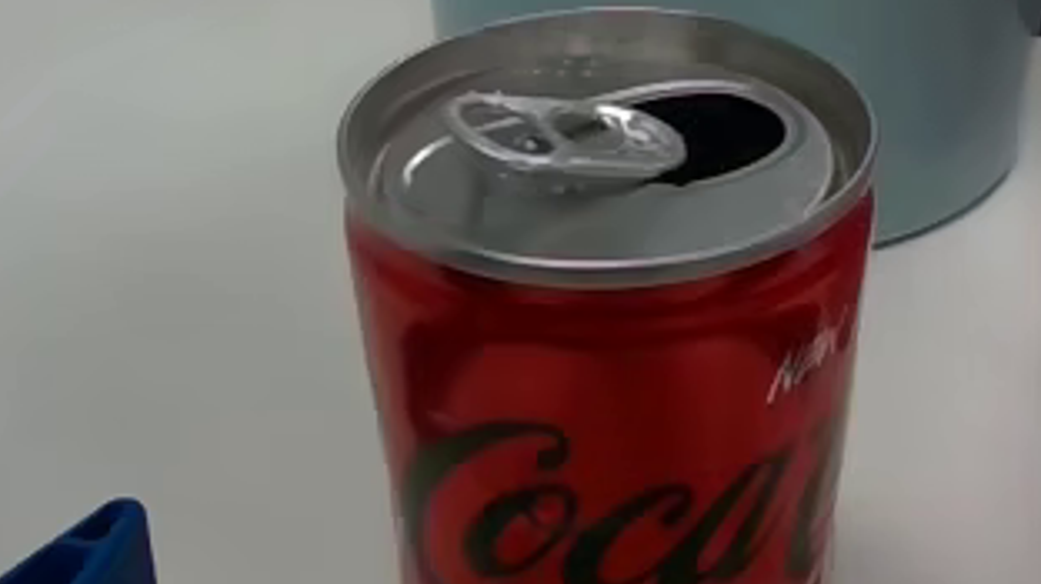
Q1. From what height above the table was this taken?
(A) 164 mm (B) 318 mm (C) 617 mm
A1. (A)

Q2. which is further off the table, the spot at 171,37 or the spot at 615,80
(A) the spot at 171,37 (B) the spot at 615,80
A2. (B)

